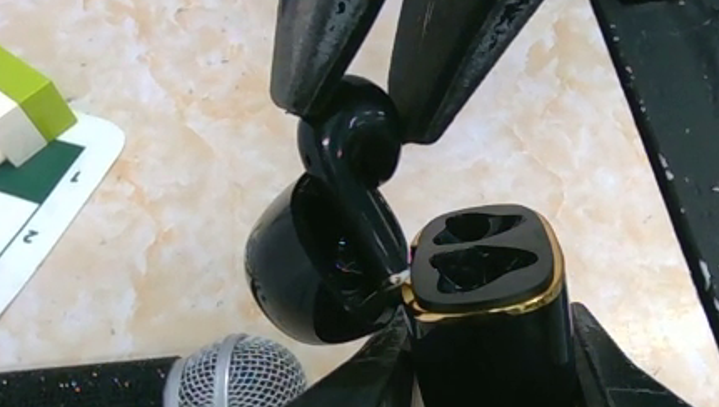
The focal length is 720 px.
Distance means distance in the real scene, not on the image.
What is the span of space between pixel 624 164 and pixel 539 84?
7.0 cm

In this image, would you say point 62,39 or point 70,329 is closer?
point 70,329

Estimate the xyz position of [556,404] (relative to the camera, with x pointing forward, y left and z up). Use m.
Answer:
(0.093, -0.026, -0.027)

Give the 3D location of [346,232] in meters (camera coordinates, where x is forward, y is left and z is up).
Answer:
(0.097, 0.001, -0.004)

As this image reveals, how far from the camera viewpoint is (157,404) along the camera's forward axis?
283mm

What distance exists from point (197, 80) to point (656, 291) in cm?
27.4

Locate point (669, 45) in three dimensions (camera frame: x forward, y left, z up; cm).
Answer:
(40.7, -18.4, 9.5)

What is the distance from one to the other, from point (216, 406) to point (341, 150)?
19.5cm

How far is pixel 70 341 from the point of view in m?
0.35

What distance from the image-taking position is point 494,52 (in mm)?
96

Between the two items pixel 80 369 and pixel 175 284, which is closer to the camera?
pixel 80 369

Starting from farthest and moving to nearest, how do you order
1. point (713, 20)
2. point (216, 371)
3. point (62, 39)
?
point (62, 39), point (713, 20), point (216, 371)

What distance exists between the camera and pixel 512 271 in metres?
0.10

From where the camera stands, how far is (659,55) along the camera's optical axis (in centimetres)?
40.4

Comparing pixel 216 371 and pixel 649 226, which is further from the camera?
pixel 649 226

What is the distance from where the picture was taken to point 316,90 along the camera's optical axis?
0.321 feet

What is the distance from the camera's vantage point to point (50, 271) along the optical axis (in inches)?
14.47

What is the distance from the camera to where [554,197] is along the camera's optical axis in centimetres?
36.0

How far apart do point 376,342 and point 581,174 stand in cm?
27.4

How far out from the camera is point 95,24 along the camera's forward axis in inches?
18.10

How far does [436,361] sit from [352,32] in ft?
0.14

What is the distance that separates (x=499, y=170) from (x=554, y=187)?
30 millimetres

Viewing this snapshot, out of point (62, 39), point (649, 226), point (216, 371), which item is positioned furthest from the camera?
point (62, 39)
